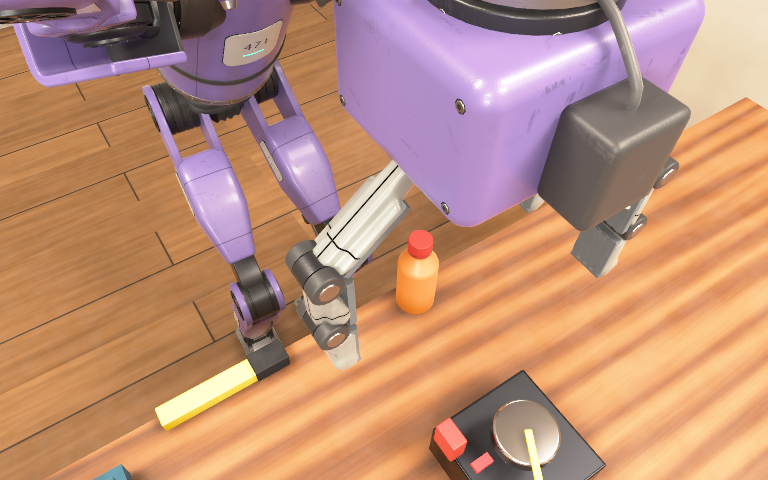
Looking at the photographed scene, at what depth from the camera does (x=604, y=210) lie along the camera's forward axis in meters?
0.173

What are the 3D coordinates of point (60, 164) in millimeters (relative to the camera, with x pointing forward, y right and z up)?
(2087, -1154, 269)

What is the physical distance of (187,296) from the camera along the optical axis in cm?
174.6

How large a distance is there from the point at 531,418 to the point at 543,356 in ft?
0.566

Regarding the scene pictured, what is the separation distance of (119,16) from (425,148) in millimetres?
531

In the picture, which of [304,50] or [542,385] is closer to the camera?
[542,385]

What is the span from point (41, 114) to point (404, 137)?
250.3 cm

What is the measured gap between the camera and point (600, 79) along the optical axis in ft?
0.534

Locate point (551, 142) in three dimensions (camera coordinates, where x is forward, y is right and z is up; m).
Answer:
(0.171, 0.049, 0.029)

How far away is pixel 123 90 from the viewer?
2.356 meters

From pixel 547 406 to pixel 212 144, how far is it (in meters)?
0.822

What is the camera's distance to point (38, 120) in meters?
2.234

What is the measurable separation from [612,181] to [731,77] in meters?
1.889

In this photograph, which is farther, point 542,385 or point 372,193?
point 542,385

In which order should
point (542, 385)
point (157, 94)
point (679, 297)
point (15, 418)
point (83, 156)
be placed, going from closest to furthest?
point (542, 385) → point (679, 297) → point (157, 94) → point (15, 418) → point (83, 156)

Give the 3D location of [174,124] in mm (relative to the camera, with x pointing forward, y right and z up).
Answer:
(1137, -407, 225)

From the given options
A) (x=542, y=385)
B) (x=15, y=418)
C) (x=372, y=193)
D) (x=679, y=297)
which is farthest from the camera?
(x=15, y=418)

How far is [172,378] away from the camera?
1581mm

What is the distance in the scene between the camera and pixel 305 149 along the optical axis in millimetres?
1203

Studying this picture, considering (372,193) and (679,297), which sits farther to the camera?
(679,297)

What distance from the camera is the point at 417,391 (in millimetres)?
718

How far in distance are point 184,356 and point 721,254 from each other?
4.371 ft

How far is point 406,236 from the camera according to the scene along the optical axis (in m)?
1.903
